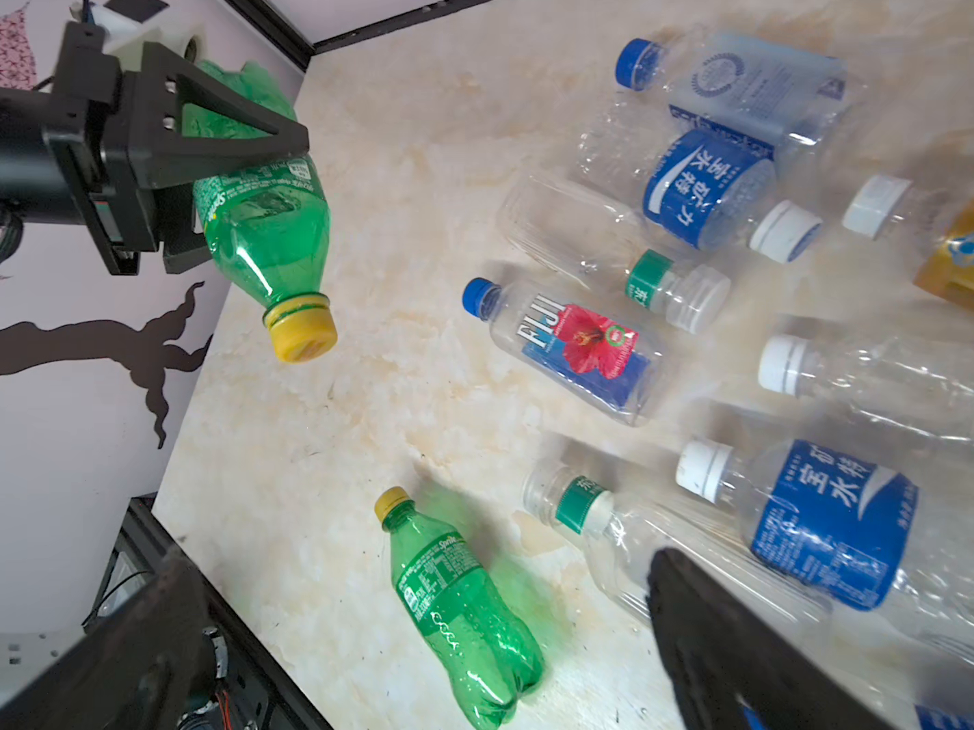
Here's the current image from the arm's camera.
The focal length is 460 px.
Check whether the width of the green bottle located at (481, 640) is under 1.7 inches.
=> no
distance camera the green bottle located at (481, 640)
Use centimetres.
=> 29.5 centimetres
